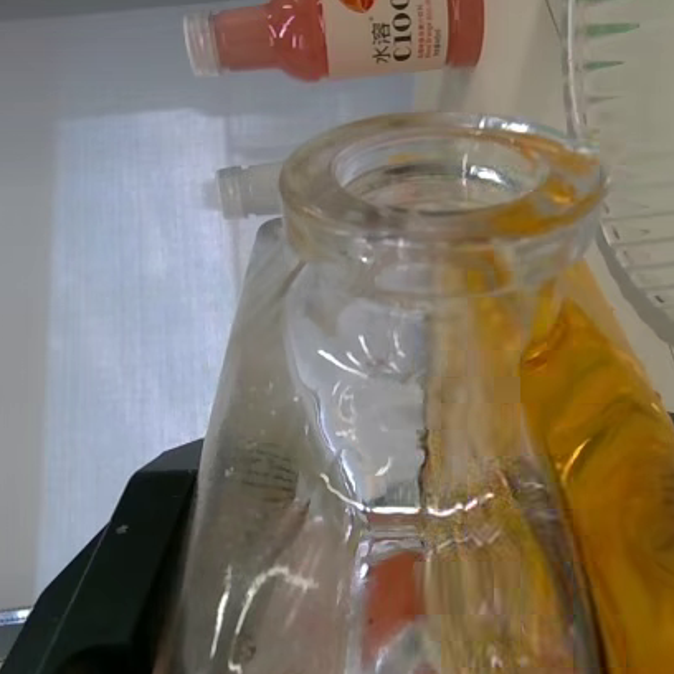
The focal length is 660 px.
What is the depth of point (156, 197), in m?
0.716
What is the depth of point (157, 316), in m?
0.690
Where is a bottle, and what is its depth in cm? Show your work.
Pixel: (334, 28)
Opposite edges: (185, 30), (483, 30)
Apparent size = 483 − 185 = 298 px
True size ≈ 20.0 cm
Depth = focal length × true size ÷ apparent size = 660 × 20.0 ÷ 298 = 44.3 cm
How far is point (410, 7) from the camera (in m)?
0.418
